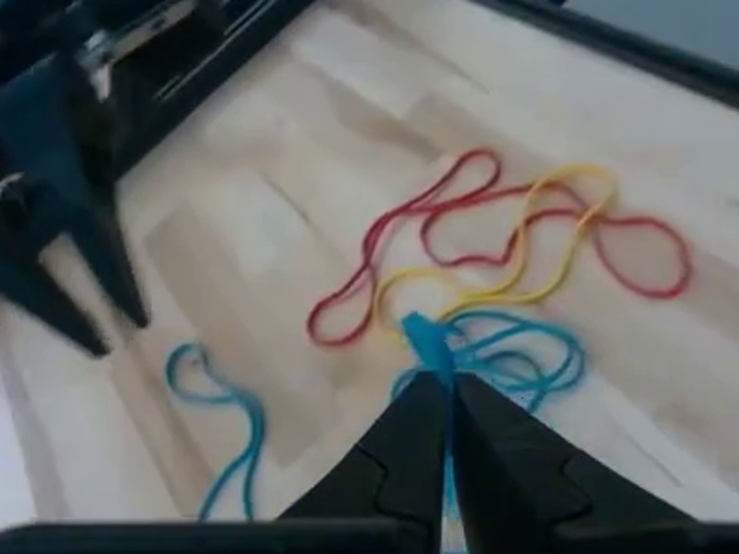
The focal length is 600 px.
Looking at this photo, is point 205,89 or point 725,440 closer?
point 725,440

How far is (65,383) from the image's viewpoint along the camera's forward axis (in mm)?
382

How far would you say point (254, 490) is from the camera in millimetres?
285

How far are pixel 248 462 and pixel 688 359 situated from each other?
205 mm

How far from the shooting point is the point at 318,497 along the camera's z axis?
6.2 centimetres

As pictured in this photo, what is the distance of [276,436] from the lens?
29.5 centimetres

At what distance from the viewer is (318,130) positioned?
1.305ft

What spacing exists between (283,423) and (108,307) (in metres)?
0.175

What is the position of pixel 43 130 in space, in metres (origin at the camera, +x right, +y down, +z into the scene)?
(-0.094, -0.042, 0.176)

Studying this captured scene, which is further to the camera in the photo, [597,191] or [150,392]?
[150,392]

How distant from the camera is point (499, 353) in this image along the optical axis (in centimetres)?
26.6

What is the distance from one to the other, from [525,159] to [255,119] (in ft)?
0.684

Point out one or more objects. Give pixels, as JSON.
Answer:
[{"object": "blue rubber band", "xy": [433, 344]}]

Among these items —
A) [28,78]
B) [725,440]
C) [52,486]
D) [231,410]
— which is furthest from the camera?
[52,486]

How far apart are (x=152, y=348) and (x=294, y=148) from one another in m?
0.155

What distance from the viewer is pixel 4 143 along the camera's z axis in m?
0.174

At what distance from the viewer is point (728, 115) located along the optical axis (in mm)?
274

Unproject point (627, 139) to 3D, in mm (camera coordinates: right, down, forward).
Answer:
(128, -68, 292)
